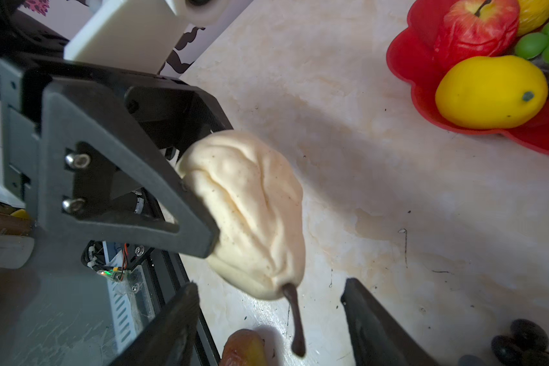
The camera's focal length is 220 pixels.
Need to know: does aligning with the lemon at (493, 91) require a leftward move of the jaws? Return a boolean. false
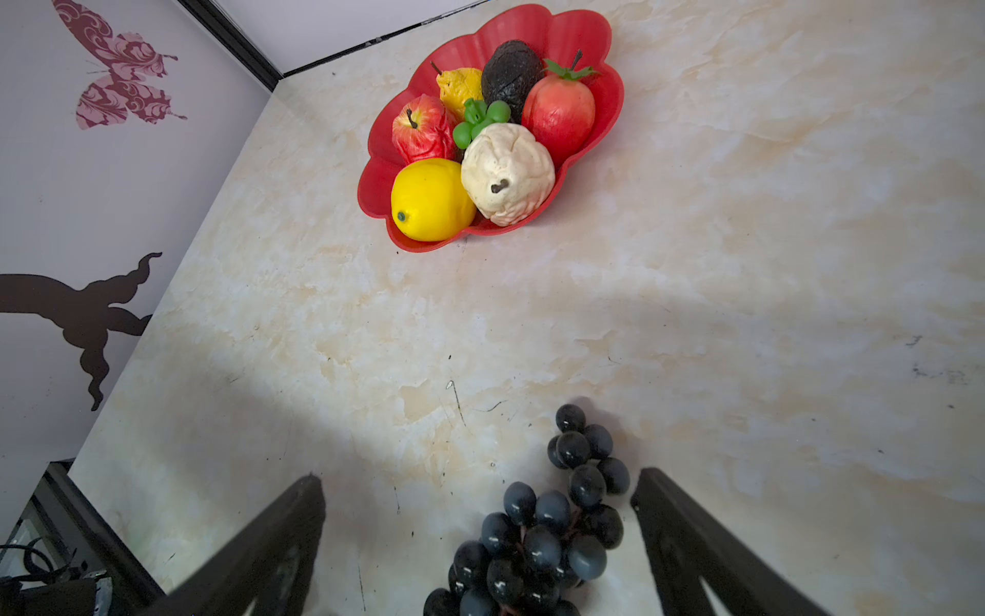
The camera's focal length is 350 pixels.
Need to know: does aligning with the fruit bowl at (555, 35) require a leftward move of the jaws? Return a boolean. false
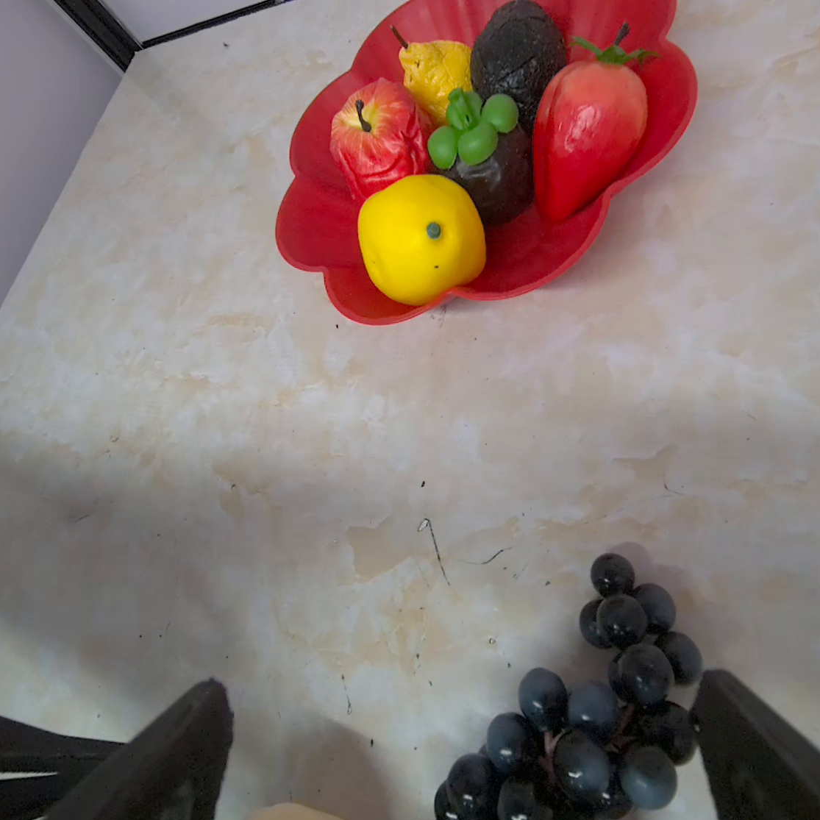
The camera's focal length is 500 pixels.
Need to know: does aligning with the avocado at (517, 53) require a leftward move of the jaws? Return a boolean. false
